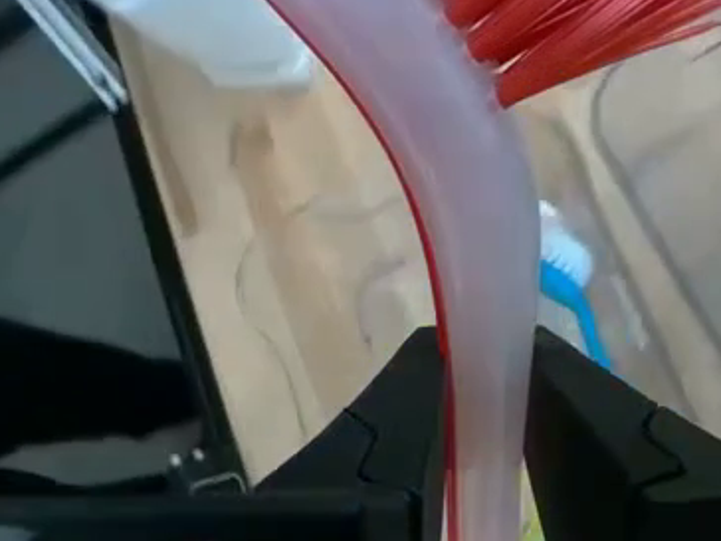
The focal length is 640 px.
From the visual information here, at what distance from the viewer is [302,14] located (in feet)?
0.274

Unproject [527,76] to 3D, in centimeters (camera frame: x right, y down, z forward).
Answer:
(2.3, -2.7, 8.7)

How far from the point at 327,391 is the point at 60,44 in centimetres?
32.0

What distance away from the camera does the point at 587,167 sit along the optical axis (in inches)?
13.90

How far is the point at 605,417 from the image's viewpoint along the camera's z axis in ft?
0.230

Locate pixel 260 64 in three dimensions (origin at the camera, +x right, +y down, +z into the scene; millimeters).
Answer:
(-62, -131, 414)

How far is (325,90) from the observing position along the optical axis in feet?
1.426

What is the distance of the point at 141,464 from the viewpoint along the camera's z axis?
0.447m

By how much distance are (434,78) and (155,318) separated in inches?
16.27

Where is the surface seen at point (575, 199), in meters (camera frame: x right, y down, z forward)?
(0.122, -0.041, 0.354)

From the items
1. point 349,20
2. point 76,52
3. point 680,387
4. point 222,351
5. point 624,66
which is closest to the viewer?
point 349,20

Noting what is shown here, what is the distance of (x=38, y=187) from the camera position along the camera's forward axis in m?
0.541

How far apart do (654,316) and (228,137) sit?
30.7 centimetres

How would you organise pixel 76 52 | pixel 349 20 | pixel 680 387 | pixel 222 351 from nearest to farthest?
pixel 349 20
pixel 680 387
pixel 222 351
pixel 76 52

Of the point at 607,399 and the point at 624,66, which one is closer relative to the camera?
the point at 607,399

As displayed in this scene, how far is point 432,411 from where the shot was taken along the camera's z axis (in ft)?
0.245

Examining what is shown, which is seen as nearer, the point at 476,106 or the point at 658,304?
the point at 476,106

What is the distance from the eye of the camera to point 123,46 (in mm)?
518

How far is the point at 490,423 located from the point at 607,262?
0.274m

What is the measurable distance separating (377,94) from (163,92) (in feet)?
1.474

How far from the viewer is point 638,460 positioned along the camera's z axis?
6.1 cm

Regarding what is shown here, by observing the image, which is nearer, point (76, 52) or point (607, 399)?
point (607, 399)

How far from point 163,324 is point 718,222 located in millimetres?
358
